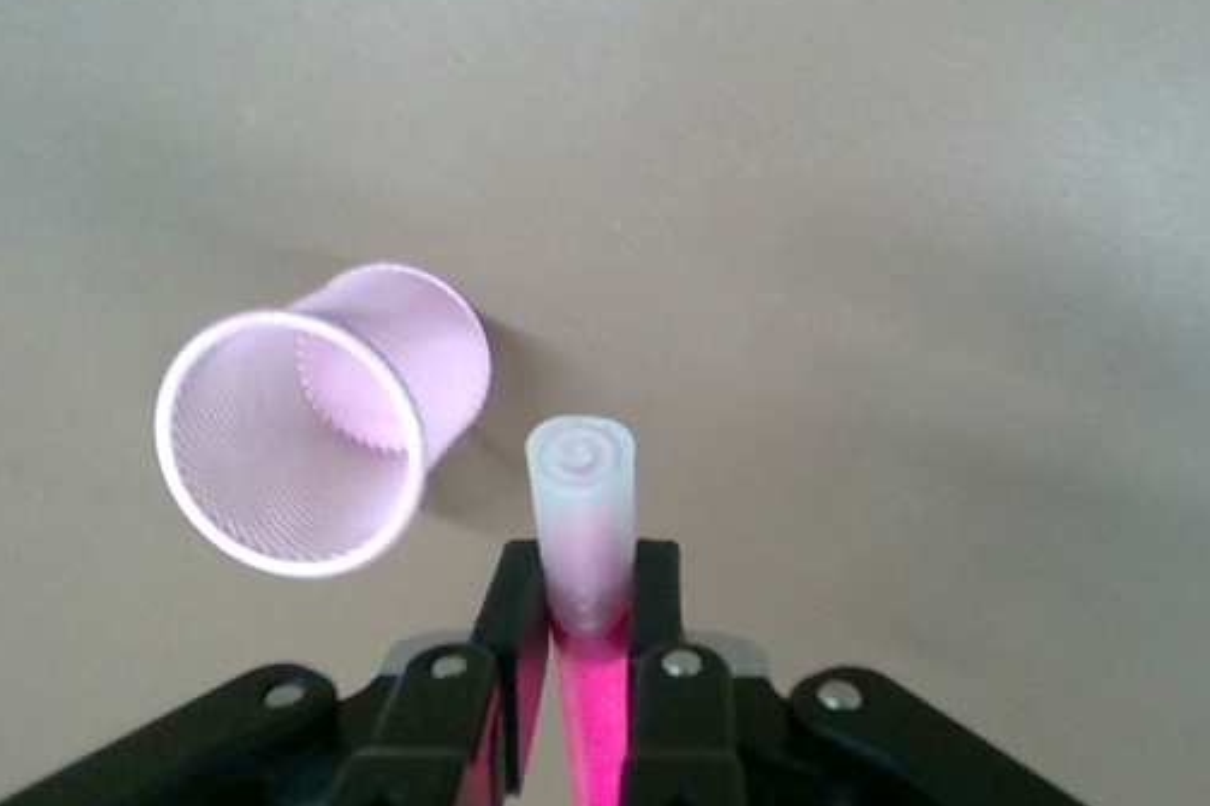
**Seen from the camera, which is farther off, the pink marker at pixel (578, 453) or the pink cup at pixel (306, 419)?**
The more distant is the pink cup.

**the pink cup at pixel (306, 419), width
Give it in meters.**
I'd say 0.083 meters.

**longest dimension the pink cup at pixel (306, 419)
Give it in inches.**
About 4.9 inches, I think.

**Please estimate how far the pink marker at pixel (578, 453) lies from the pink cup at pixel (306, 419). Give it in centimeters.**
approx 27.9 centimeters

